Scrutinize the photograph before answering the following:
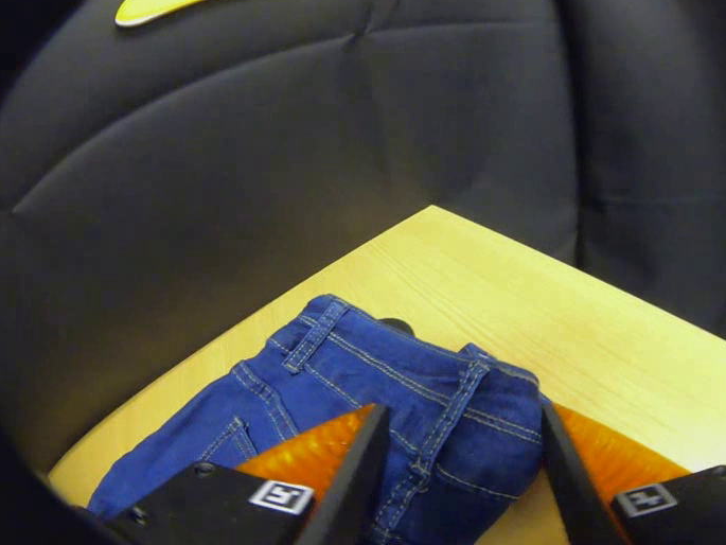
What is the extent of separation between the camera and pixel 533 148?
15.38 inches

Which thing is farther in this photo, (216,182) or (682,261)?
(682,261)

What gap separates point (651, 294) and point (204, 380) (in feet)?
2.270

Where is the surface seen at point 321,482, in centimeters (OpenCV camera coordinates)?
(-1.7, 6.9, 8.3)

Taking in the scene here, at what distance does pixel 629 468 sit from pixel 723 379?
125 millimetres

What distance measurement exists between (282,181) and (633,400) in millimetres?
303

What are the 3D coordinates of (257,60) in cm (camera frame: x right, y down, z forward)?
(-9.7, -18.0, 20.8)

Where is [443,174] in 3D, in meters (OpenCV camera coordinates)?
(0.082, -0.120, 0.343)

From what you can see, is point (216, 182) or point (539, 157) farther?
point (539, 157)

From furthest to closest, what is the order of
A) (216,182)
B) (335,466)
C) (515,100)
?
(515,100), (216,182), (335,466)

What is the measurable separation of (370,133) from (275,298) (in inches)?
7.62

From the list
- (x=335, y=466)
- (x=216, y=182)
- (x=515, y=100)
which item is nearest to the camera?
(x=335, y=466)

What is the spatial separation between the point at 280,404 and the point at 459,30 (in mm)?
409

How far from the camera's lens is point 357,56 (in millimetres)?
243

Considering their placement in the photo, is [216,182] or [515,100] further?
[515,100]

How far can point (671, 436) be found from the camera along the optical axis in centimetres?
9.7

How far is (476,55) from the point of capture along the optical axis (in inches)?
11.44

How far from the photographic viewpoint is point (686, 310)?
0.401m

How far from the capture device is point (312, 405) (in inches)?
6.62

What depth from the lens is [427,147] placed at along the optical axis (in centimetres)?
32.0

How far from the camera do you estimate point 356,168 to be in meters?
0.298

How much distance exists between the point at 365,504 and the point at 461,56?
1.355 feet

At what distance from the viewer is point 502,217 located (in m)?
0.420
